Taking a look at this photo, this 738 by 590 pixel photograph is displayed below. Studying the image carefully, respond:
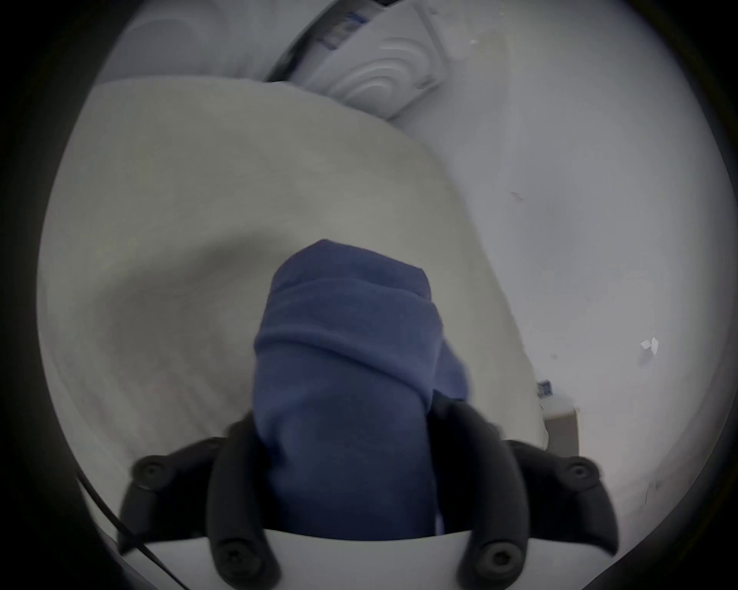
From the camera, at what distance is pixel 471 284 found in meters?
0.464

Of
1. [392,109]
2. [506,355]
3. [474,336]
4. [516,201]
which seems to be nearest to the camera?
[474,336]

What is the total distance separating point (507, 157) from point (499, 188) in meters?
0.154

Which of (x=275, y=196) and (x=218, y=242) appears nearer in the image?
(x=218, y=242)

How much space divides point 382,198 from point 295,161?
13.7cm

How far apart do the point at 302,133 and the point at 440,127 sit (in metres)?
0.908

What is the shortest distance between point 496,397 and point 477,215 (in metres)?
0.839

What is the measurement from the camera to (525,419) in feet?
1.973

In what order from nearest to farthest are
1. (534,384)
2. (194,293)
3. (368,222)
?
1. (194,293)
2. (368,222)
3. (534,384)

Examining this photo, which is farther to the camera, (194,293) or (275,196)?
(275,196)

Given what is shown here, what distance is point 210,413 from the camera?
0.278 feet

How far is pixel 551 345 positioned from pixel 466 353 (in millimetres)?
1179

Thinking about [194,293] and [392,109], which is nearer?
[194,293]

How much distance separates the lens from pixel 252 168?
150 mm

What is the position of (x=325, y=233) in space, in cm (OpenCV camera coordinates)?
(-4.0, -5.7, 19.1)

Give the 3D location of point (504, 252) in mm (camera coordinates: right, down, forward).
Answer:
(669, -213, 934)

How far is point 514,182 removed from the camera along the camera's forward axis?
2.487 feet

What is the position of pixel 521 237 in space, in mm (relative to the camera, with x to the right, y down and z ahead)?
(727, -280, 858)

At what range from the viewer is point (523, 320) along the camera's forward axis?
1.037 meters

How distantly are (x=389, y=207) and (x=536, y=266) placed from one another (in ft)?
3.270

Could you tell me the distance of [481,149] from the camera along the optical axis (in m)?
0.755

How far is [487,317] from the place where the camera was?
491mm

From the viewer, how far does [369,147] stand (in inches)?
12.94
